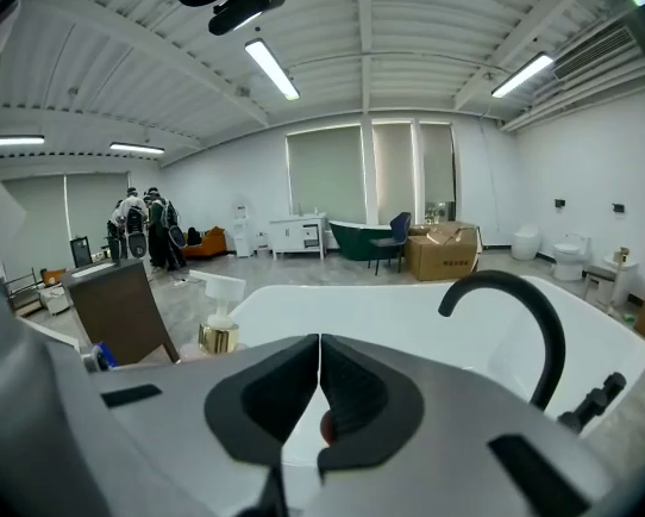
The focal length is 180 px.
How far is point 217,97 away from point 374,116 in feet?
9.640

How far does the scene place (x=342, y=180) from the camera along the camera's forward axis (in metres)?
3.568

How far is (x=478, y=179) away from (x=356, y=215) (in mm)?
2818

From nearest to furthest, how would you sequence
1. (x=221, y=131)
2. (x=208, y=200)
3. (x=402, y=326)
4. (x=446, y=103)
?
(x=402, y=326) → (x=446, y=103) → (x=221, y=131) → (x=208, y=200)

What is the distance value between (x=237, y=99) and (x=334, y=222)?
2.762 m

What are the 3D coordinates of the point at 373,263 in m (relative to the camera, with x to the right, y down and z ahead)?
(0.853, 0.095, 2.984)

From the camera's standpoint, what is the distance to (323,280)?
2513mm

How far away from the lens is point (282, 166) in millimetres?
3618

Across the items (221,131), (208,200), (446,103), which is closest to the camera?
(446,103)

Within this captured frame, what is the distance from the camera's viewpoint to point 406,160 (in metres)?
3.196

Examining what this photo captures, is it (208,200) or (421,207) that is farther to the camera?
(208,200)

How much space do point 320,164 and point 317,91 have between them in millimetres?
1453

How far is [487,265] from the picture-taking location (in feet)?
7.934

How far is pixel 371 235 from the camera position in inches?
115.73

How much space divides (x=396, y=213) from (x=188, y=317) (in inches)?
154.31

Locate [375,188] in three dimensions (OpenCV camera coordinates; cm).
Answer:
(108.4, -141.3, 344.4)

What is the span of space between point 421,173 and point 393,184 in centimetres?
62.9

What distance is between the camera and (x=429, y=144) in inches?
118.90

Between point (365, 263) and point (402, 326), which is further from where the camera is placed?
point (365, 263)

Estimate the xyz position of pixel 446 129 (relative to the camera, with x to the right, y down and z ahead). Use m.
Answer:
(2.642, -2.693, 2.834)

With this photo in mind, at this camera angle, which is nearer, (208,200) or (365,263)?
(365,263)

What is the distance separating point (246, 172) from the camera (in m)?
3.761

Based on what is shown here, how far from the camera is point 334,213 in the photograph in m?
3.809
